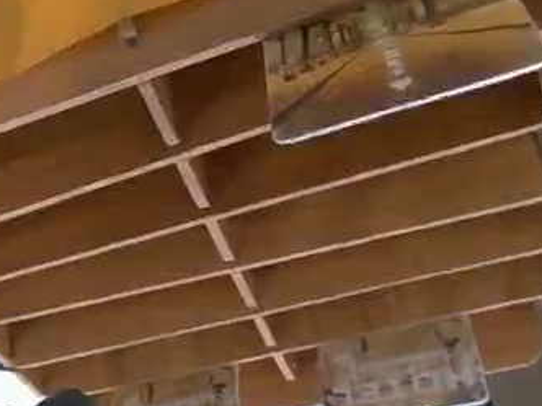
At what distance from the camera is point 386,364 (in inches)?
10.23

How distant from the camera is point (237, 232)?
0.241 m

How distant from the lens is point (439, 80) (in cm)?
15.3

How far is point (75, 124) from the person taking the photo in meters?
0.217

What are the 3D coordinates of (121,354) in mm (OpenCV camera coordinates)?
(-62, 62, 282)

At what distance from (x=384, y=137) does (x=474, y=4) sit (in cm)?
6.0

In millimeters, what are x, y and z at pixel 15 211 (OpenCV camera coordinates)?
(-80, 2, 212)

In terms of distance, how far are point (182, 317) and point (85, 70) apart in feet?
0.344

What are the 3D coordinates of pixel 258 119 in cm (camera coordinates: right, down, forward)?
(-0.4, -2.3, 19.9)

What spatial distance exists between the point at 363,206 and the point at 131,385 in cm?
12.1

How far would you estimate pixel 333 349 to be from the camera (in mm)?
267

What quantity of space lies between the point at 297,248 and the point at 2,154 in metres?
0.101

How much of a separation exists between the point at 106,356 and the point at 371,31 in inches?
6.97

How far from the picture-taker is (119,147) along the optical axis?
0.690 feet

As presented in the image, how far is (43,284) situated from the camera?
0.247 m

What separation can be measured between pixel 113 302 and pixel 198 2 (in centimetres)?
12.5

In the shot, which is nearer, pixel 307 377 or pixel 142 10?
pixel 142 10

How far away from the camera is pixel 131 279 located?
0.241 m

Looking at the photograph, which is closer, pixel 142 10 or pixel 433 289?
pixel 142 10

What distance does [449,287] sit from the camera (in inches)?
10.53
